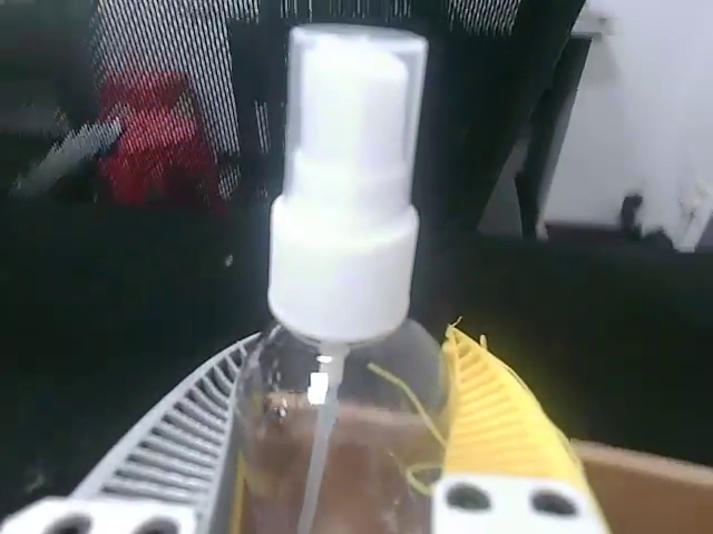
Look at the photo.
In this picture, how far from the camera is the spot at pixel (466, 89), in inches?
Maybe 11.6 inches.

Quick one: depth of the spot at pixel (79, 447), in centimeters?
22.6 centimeters from the camera.

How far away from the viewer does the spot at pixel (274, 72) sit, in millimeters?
Around 305 millimeters.

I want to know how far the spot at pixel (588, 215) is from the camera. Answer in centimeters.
The spot at pixel (588, 215) sits about 145.1 centimeters away.

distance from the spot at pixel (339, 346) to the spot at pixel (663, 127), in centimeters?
Somewhere around 147.2 centimeters.

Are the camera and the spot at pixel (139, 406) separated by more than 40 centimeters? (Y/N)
N

